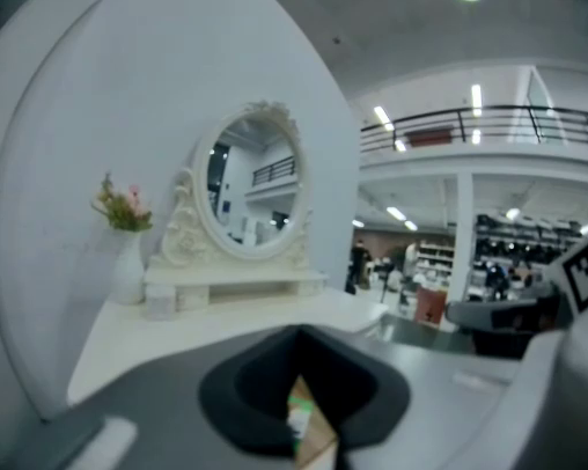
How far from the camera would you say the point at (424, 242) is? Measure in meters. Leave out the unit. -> 4.670
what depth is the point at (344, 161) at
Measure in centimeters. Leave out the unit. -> 113.9
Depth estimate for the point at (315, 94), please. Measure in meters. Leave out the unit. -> 0.896
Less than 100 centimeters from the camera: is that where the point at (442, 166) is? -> Nope.
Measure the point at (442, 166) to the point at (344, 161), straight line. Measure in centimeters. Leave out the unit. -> 217.0
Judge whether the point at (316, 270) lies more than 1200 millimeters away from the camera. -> Nope.
